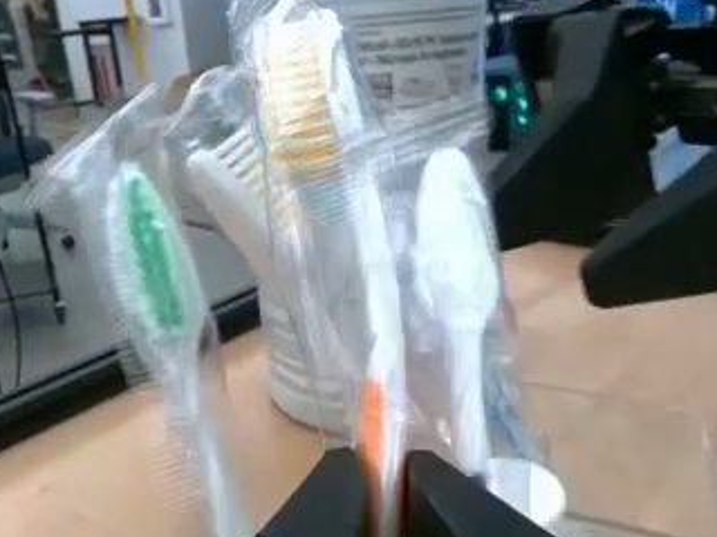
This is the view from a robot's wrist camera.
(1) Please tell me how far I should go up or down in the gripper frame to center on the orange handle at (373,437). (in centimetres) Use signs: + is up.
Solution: 0.7
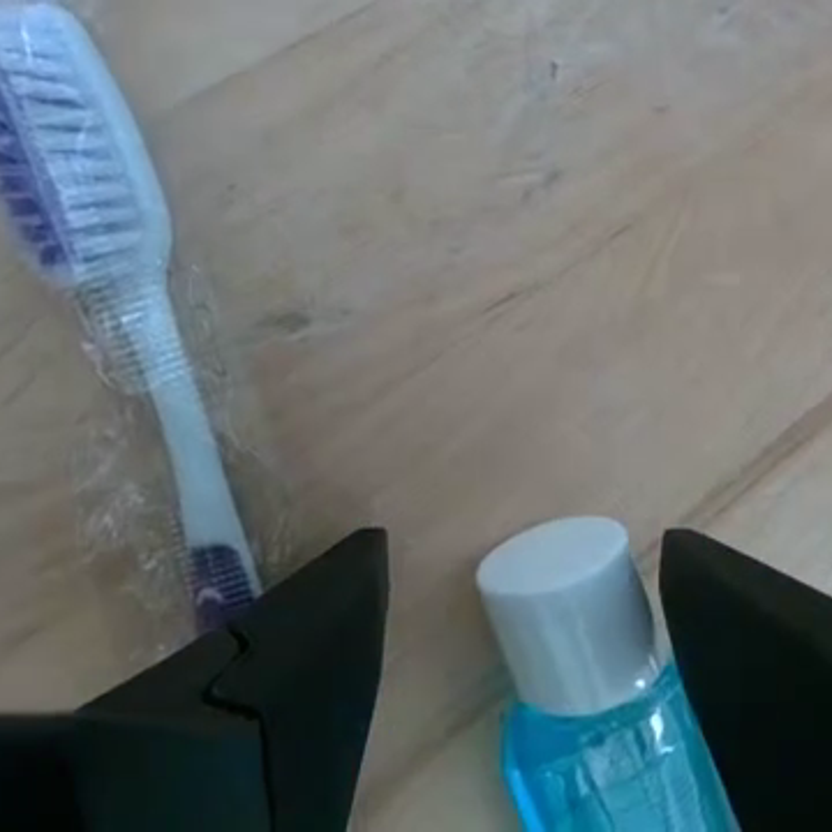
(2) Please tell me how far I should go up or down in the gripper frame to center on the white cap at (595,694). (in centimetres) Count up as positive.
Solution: -1.1
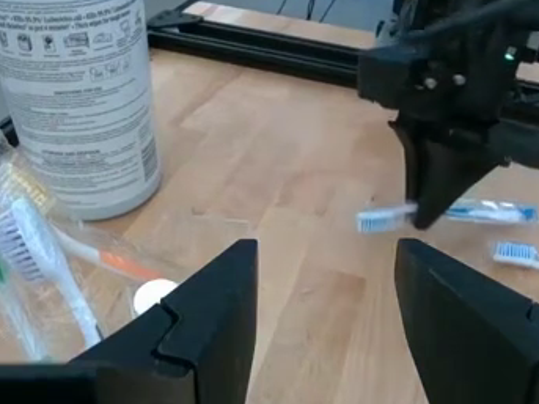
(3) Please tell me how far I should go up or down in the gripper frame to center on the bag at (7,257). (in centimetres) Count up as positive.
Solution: -3.2
